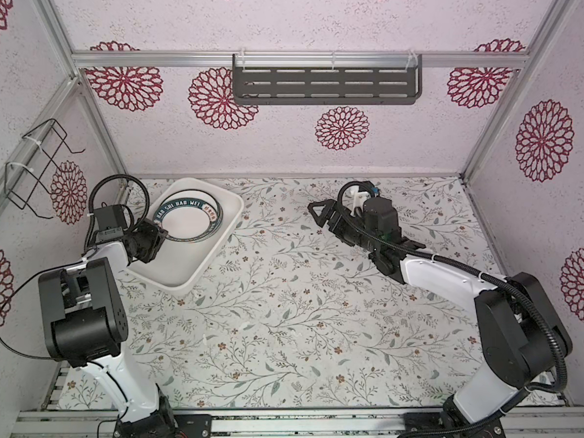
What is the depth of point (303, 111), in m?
1.108
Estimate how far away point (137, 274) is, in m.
0.920
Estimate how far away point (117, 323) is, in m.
0.504
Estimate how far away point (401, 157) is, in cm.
124.6
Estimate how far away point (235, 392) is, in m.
0.811
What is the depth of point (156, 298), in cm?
96.1
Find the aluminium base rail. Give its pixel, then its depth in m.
(538, 434), 0.771 m
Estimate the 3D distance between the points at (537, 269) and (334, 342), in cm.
58.5
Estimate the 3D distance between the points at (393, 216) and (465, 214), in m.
0.575
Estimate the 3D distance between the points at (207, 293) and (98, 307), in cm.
47.7
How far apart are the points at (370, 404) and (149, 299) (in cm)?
59.8
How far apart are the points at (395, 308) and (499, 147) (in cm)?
62.7
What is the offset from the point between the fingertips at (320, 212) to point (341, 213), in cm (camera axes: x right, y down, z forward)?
3.3, 0.2, -10.6
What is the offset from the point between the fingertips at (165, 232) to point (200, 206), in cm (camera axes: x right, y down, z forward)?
7.7, -7.3, 9.2
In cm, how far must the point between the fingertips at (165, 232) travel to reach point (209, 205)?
15.6
